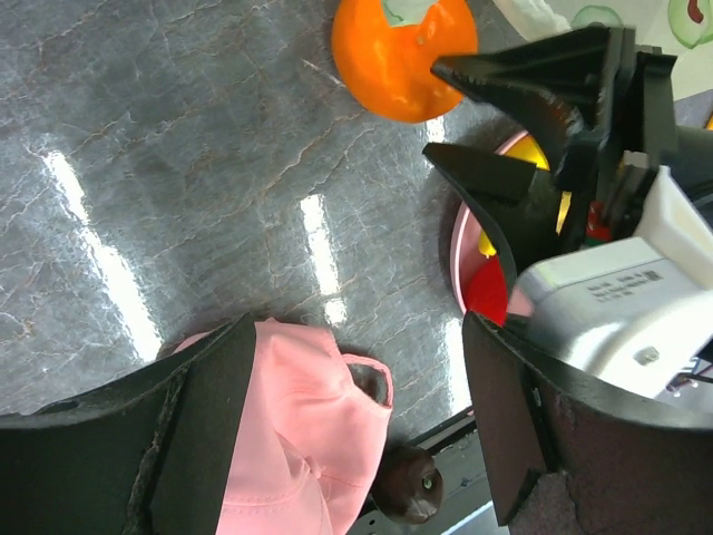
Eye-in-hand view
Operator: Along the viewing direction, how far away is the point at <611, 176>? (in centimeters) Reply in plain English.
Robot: The point at <611, 176> has a depth from the camera of 16.4 cm.
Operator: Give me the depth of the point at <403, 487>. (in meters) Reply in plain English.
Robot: Measured from the camera, the point at <403, 487> is 0.364 m away.
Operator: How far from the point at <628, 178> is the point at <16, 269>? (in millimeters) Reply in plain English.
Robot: The Euclidean distance from the point at <16, 269> to the point at <628, 178> measures 281 mm.
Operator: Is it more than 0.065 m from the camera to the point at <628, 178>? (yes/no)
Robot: Yes.
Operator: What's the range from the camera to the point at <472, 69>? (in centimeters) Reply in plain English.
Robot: The distance between the lens and the point at <472, 69> is 20.4 cm.
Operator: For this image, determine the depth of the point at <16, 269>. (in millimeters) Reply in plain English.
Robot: The point at <16, 269> appears at a camera distance of 226 mm.
